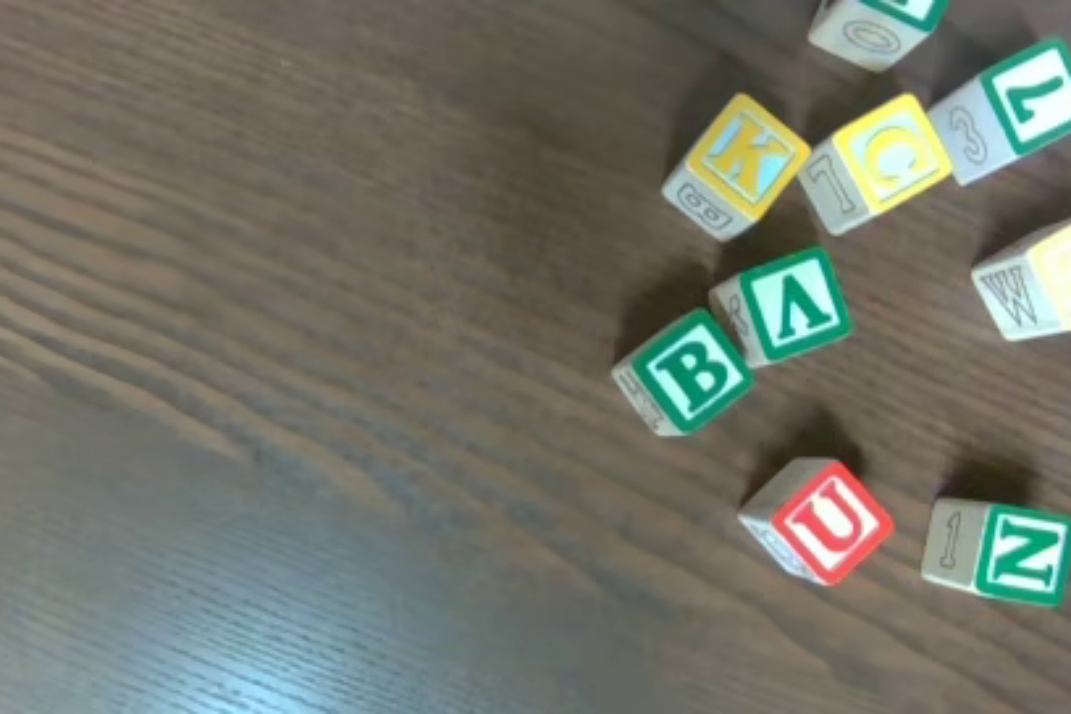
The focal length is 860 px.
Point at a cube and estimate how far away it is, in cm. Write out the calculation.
Position in the image: (738, 166)
Endpoints: (698, 139), (773, 201)
Size in the image = √((773 - 698)² + (201 - 139)²) = 97 px
True size ≈ 3.1 cm
Depth = focal length · true size / size in the image = 860 · 3.1 / 97 = 27.5 cm
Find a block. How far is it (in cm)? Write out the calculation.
Position in the image: (880, 161)
Endpoints: (848, 124), (894, 206)
Size in the image = √((894 - 848)² + (206 - 124)²) = 94 px
True size ≈ 3.0 cm
Depth = focal length · true size / size in the image = 860 · 3.0 / 94 = 27.4 cm
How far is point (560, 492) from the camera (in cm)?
30.1
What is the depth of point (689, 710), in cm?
30.4
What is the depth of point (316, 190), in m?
0.298
